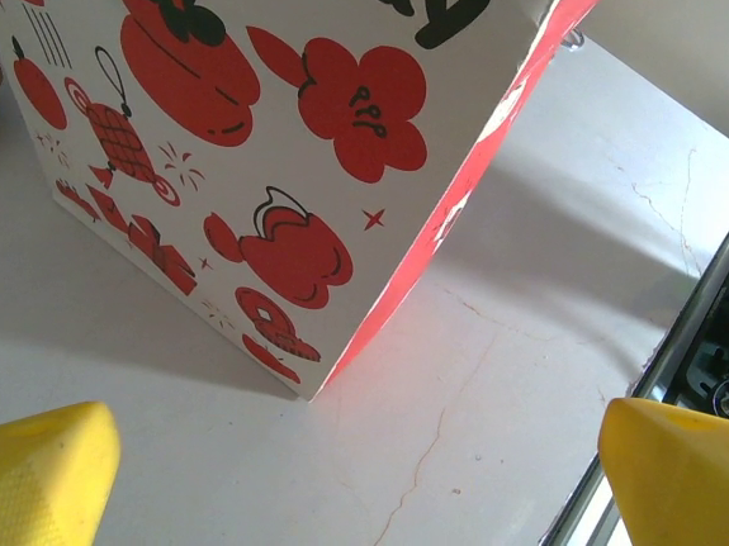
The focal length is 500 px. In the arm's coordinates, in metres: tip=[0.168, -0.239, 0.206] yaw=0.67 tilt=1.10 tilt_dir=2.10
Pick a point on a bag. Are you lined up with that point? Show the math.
Bag: at (277, 120)
Going straight down, the gripper lands at: (259, 534)
Offset right in the image ≈ -0.021 m (measured parallel to the ground, though from here the point appears right of the landing spot)
Offset up in the image ≈ 0.087 m
Image right, in the arm's axes = (cos(yaw), sin(yaw)) = (cos(0.67), sin(0.67)) = (0.784, 0.621)
Image up, in the arm's axes = (-sin(yaw), cos(yaw)) = (-0.621, 0.784)
Move = offset right * image right + offset up * image up = -0.021 * (0.784, 0.621) + 0.087 * (-0.621, 0.784) = (-0.070, 0.055) m
New position = tip + move = (0.168, -0.239) + (-0.070, 0.055) = (0.098, -0.184) m
Distance to move = sqrt((-0.070)^2 + 0.055^2) = 0.089 m
Lined up (within 0.02 m)? 0.089 >= 0.02, so no
